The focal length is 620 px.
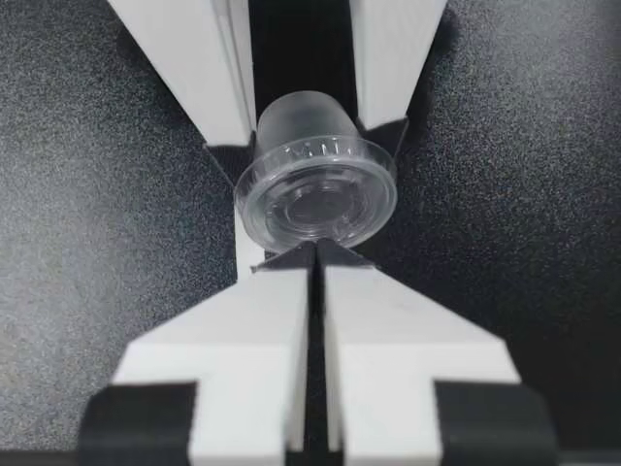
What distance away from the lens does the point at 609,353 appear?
0.596 feet

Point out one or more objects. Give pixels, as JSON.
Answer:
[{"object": "lid", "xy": [317, 206]}]

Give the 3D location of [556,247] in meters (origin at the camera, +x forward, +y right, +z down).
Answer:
(0.189, 0.076, 0.002)

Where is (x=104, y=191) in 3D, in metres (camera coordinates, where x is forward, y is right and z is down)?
(0.197, -0.065, -0.016)

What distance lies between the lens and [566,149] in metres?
0.19

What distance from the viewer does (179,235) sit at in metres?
0.19

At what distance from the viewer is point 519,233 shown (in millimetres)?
190

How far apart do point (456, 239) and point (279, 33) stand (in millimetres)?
89

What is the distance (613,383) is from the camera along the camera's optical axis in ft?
0.59

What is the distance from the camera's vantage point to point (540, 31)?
20.0 centimetres

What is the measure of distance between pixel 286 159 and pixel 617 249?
0.12 metres

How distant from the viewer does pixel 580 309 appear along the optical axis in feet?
0.61

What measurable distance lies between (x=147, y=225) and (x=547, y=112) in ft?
0.43

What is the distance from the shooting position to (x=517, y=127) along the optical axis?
195mm
